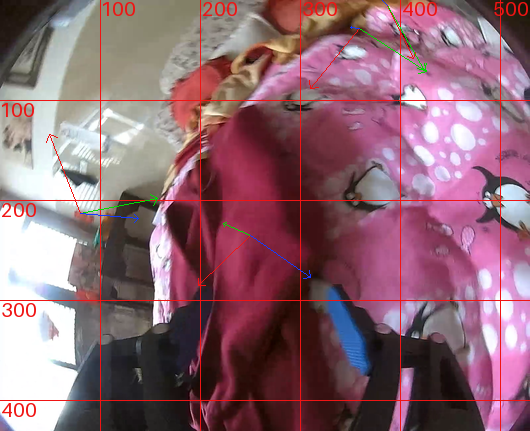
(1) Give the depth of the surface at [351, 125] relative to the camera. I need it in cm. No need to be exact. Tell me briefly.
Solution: Roughly 16 cm from the viewpoint.
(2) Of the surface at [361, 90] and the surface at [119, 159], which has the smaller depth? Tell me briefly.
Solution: The surface at [361, 90], I think.
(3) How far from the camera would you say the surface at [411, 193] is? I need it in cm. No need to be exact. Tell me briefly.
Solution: Its depth is about 13 cm.
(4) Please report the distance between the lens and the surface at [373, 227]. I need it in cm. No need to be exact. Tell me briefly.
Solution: Somewhere near 15 cm.
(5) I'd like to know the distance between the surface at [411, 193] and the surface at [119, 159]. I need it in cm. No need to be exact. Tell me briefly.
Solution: They're about 182 cm apart.
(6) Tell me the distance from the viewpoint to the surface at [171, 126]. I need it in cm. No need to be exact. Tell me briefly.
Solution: It's about 85 cm away.
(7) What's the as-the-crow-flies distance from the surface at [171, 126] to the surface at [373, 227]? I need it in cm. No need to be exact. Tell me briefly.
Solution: Around 105 cm.
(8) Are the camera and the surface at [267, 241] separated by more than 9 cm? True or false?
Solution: True.
